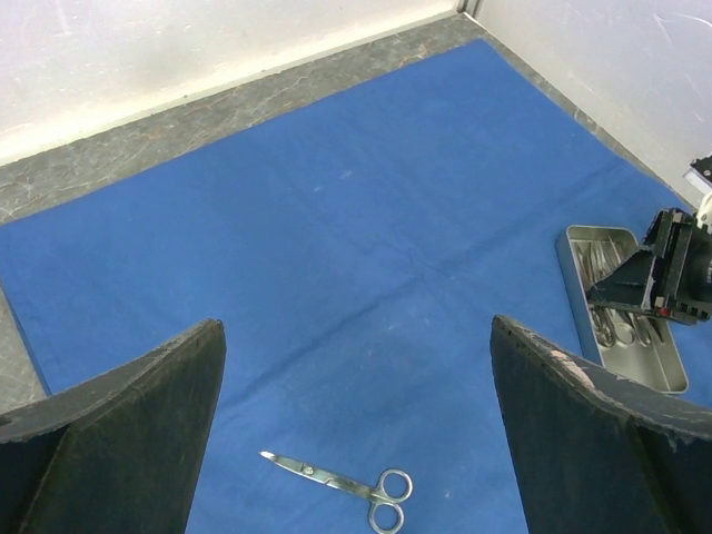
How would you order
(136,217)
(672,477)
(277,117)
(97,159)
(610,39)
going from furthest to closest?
(610,39) > (277,117) > (97,159) > (136,217) > (672,477)

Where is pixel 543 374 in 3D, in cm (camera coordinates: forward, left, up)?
(10.4, -4.1, -2.3)

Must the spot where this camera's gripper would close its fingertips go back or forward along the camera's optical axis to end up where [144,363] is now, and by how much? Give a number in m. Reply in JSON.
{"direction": "back", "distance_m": 0.045}

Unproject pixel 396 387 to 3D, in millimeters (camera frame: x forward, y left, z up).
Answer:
(464, -39, -117)

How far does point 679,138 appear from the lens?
0.66 metres

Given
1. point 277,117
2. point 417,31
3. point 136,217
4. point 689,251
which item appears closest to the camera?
point 689,251

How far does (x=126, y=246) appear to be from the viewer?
512 mm

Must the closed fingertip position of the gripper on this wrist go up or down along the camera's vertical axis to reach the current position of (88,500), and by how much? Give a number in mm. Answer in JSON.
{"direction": "down", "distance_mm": 17}

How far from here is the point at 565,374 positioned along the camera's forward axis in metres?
0.10

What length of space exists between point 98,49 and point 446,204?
442 millimetres

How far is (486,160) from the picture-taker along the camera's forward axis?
633 millimetres

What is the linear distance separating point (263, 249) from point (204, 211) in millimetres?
84

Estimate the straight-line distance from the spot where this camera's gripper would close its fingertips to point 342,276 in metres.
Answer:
0.37

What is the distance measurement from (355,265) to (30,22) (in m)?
0.42

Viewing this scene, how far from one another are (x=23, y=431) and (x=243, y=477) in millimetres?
381

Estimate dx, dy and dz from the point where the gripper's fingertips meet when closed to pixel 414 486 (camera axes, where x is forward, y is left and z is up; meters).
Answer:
(0.271, -0.051, -0.174)

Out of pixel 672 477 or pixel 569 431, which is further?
pixel 569 431

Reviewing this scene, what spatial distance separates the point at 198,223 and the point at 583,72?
0.62 meters

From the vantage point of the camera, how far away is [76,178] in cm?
55.5

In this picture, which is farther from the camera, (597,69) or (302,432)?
(597,69)

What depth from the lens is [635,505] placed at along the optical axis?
0.07 metres

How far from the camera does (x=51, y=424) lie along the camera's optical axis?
0.07 meters

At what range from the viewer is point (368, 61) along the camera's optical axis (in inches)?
28.30

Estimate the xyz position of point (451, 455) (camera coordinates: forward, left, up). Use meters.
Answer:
(0.437, -0.087, -0.173)

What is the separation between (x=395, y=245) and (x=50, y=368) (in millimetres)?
362

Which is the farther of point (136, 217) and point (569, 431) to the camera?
point (136, 217)

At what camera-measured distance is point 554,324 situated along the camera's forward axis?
20.39 inches
